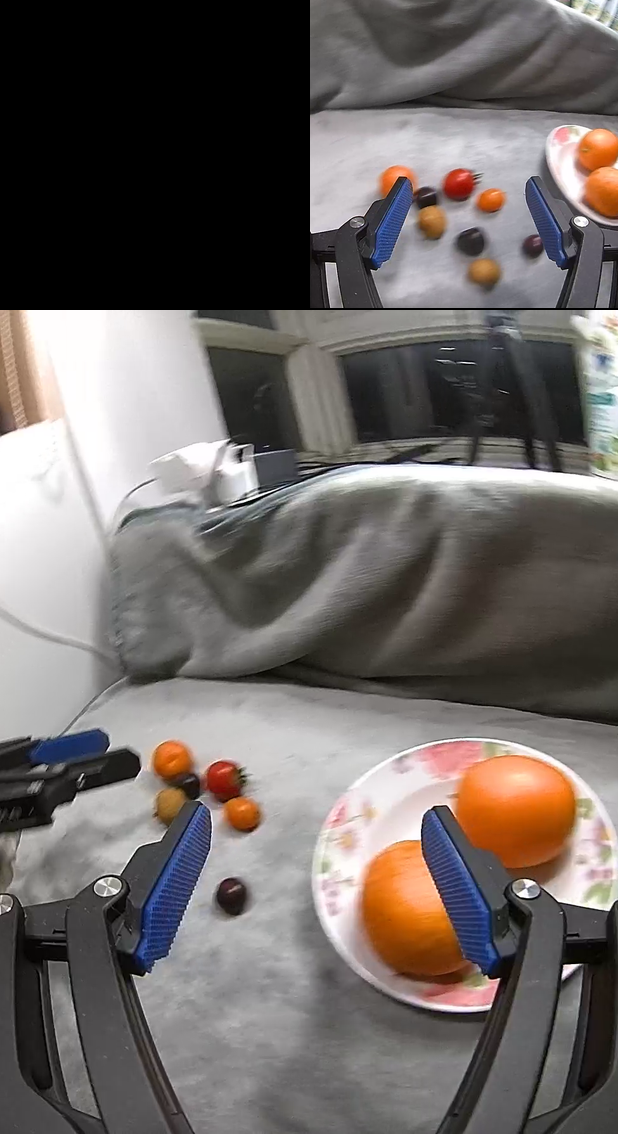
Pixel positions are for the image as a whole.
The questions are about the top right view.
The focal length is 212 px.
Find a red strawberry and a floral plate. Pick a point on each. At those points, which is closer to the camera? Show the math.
Red strawberry: at (459, 184), depth ≈ 20.2 cm
Floral plate: at (559, 151), depth ≈ 28.2 cm
Comparison: 20.2 < 28.2
Answer: red strawberry
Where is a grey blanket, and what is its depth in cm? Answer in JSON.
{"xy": [439, 45], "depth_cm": 26.4}
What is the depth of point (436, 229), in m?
0.17
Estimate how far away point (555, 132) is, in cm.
29.0
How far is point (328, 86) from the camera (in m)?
0.24
